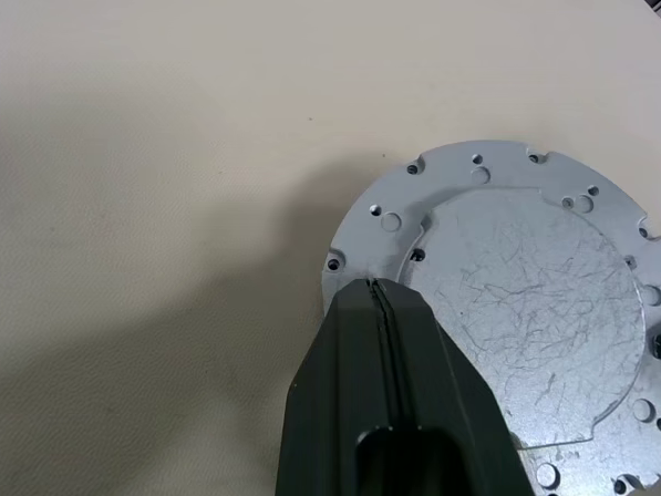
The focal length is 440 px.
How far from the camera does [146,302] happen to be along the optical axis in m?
0.116

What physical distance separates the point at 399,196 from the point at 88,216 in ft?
0.273

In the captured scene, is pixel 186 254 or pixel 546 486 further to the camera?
pixel 186 254

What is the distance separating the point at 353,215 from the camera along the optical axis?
0.356 ft

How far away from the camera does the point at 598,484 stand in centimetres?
8.9

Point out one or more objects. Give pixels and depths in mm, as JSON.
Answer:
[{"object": "lid", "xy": [533, 321], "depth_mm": 99}]

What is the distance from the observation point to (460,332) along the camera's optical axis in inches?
3.77

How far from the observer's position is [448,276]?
100 millimetres

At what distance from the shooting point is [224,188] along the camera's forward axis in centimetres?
13.3

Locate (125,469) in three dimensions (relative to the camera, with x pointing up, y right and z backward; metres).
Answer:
(-0.052, -0.048, -0.099)

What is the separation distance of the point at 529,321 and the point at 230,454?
79 mm

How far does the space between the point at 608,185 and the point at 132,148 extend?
0.134 m

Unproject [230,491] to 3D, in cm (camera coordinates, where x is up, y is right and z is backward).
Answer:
(-5.9, -2.4, -10.3)

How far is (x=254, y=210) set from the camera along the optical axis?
13.4 centimetres

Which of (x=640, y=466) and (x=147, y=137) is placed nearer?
(x=640, y=466)

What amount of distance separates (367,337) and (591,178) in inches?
3.33

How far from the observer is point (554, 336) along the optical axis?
0.098m
